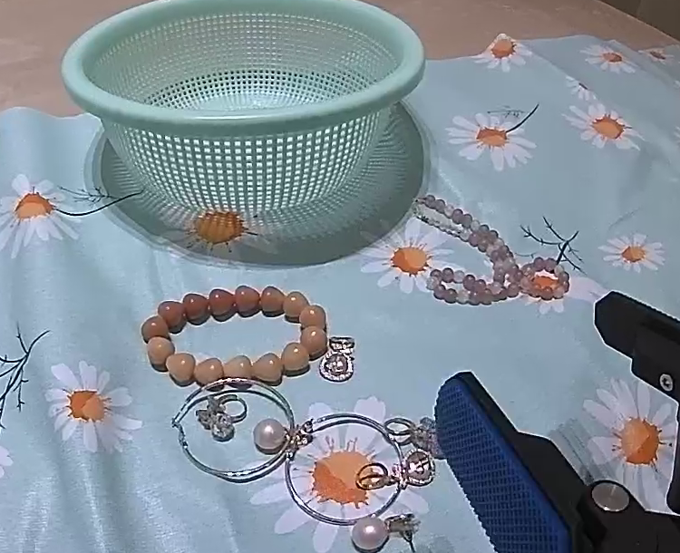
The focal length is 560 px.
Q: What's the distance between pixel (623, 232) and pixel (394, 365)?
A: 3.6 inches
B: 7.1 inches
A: B: 7.1 inches
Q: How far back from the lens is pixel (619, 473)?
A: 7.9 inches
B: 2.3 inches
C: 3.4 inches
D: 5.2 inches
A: A: 7.9 inches
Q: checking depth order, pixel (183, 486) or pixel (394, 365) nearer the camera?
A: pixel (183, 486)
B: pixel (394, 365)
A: A: pixel (183, 486)
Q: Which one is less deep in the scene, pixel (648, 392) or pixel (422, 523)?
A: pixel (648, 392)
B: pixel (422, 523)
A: B: pixel (422, 523)
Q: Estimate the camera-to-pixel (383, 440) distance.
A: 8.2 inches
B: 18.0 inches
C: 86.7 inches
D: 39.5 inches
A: A: 8.2 inches
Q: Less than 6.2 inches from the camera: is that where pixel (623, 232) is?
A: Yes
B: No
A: B: No
